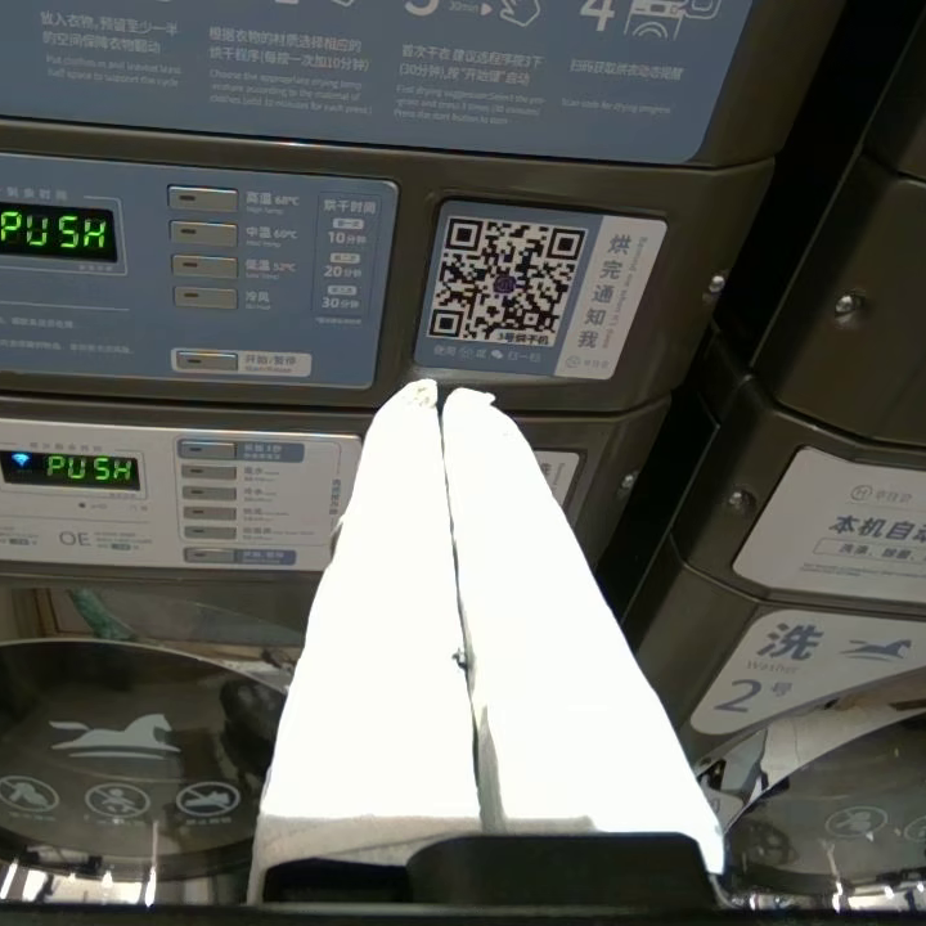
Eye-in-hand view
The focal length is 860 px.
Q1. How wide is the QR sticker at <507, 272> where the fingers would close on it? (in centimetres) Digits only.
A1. 6.2

